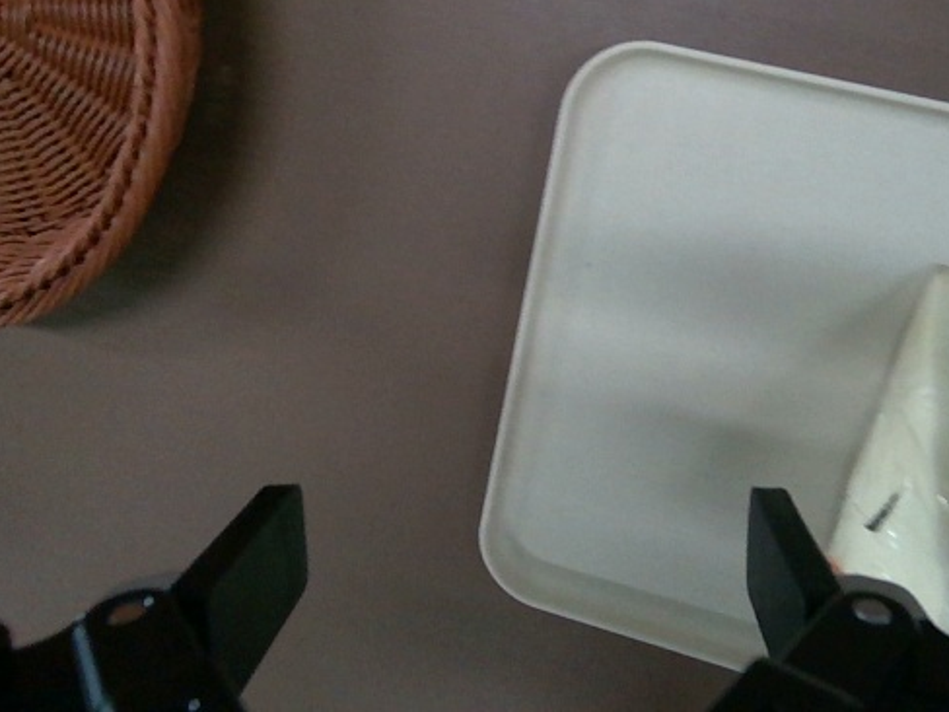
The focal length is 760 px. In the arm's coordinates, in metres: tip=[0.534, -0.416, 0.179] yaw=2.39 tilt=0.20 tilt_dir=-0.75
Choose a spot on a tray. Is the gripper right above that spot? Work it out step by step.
Tray: at (702, 265)
Where the gripper would land: (637, 309)
Offset right in the picture: about 0.029 m
Offset up in the picture: about 0.020 m
Picture right, in the arm's axes = (cos(yaw), sin(yaw)) = (cos(2.39), sin(2.39)) = (-0.731, 0.683)
Picture up, in the arm's axes = (-sin(yaw), cos(yaw)) = (-0.683, -0.731)
Move = offset right * picture right + offset up * picture up = 0.029 * (-0.731, 0.683) + 0.020 * (-0.683, -0.731) = (-0.035, 0.005) m
Goal = tip + move = (0.534, -0.416) + (-0.035, 0.005) = (0.499, -0.411) m
Distance to move = sqrt((-0.035)^2 + 0.005^2) = 0.035 m
Lined up (within 0.02 m)? 0.035 >= 0.02, so no
